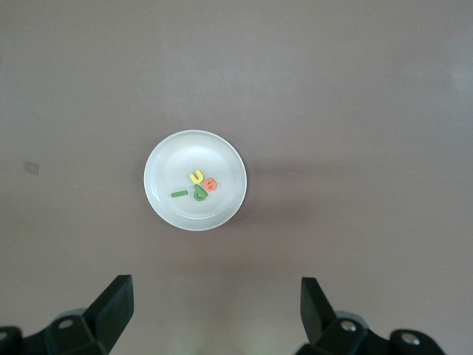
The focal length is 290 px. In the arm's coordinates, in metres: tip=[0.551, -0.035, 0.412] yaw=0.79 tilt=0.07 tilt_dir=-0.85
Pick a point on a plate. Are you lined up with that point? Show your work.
Plate: pixel (194, 169)
Spot straight below the gripper: (231, 171)
Offset right in the image ≈ -0.073 m
Offset up in the image ≈ 0.004 m
Image right, in the arm's axes = (cos(yaw), sin(yaw)) = (cos(0.79), sin(0.79)) = (0.704, 0.710)
Image up, in the arm's axes = (-sin(yaw), cos(yaw)) = (-0.710, 0.704)
Move = offset right × image right + offset up × image up = -0.073 × (0.704, 0.710) + 0.004 × (-0.710, 0.704) = (-0.054, -0.049) m
Target = tip + move = (0.551, -0.035) + (-0.054, -0.049) = (0.497, -0.084) m
Length of the move = √((-0.054)² + (-0.049)²) = 0.073 m
Lined up (within 0.02 m)? 0.073 ≥ 0.02, so no
